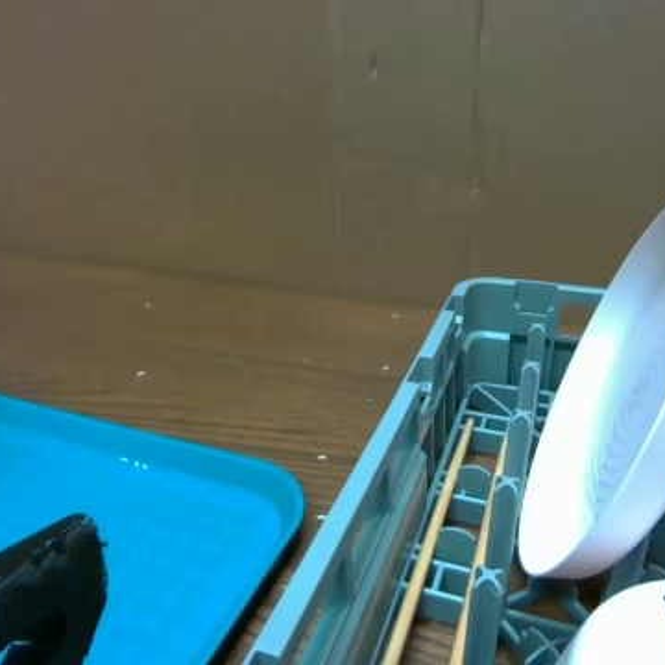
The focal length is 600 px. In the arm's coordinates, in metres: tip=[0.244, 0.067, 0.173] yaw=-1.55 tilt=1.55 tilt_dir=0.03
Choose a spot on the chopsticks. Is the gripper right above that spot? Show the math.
Chopsticks: at (436, 525)
Where the gripper would land: below the picture
Gap right in the picture ~ 0.027 m
Gap up in the picture ~ 0.173 m
Picture right, in the arm's axes = (cos(yaw), sin(yaw)) = (cos(-1.55), sin(-1.55)) = (0.021, -1.000)
Picture up, in the arm's axes = (-sin(yaw), cos(yaw)) = (1.000, 0.021)
Move = gap right * picture right + gap up * picture up = 0.027 * (0.021, -1.000) + 0.173 * (1.000, 0.021) = (0.174, -0.023) m
New position = tip + move = (0.244, 0.067) + (0.174, -0.023) = (0.418, 0.044) m
Length of the move = sqrt(0.174**2 + (-0.023)**2) = 0.176 m
Lined up (within 0.02 m)? 0.176 >= 0.02, so no
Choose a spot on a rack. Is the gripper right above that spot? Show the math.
Rack: at (394, 444)
Where the gripper would land: below the picture
Gap right in the picture ~ 0.003 m
Gap up in the picture ~ 0.151 m
Picture right, in the arm's axes = (cos(yaw), sin(yaw)) = (cos(-1.55), sin(-1.55)) = (0.021, -1.000)
Picture up, in the arm's axes = (-sin(yaw), cos(yaw)) = (1.000, 0.021)
Move = gap right * picture right + gap up * picture up = 0.003 * (0.021, -1.000) + 0.151 * (1.000, 0.021) = (0.151, 0.000) m
New position = tip + move = (0.244, 0.067) + (0.151, 0.000) = (0.395, 0.067) m
Length of the move = sqrt(0.151**2 + 0.000**2) = 0.151 m
Lined up (within 0.02 m)? 0.151 >= 0.02, so no
